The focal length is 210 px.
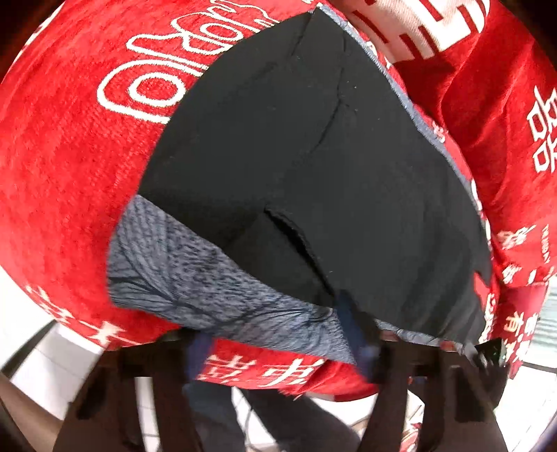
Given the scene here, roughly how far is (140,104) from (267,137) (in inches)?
3.15

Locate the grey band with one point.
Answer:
(195,278)

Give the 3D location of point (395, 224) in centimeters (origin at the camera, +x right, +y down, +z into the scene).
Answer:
(9.6, -1.0, 16.2)

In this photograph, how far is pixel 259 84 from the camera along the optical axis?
0.104 m

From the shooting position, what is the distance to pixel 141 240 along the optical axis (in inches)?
2.68

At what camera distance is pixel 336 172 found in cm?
13.0

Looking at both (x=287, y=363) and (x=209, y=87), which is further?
(x=287, y=363)

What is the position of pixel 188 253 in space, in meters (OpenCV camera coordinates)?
(-0.037, 0.007, 0.080)

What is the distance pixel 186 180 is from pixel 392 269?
165 millimetres

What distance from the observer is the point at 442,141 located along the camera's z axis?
30.4 centimetres

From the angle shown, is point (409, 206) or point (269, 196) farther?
point (409, 206)

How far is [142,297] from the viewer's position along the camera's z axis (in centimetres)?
7.2

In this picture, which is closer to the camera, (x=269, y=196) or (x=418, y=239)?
(x=269, y=196)

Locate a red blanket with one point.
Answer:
(70, 156)

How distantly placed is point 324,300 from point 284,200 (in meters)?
0.064

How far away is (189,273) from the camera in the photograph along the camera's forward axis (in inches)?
3.19

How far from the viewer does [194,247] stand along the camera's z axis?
0.268ft

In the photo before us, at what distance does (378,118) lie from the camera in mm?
165

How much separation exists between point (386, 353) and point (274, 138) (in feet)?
0.384
